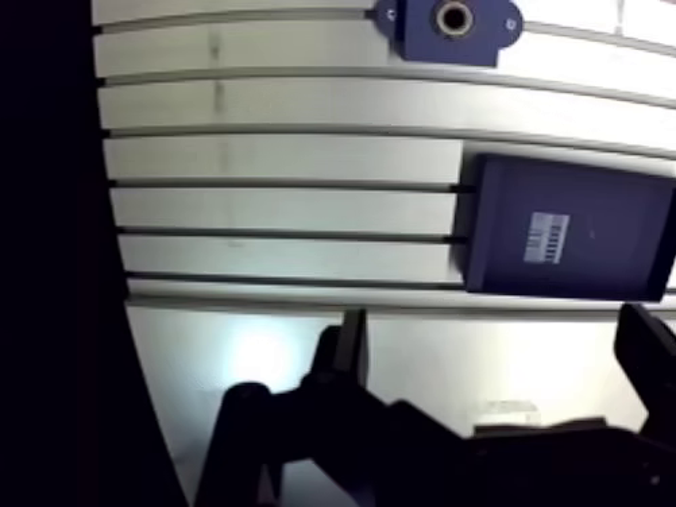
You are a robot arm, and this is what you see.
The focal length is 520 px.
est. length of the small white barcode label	5.0 centimeters.
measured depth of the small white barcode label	47.8 centimeters.
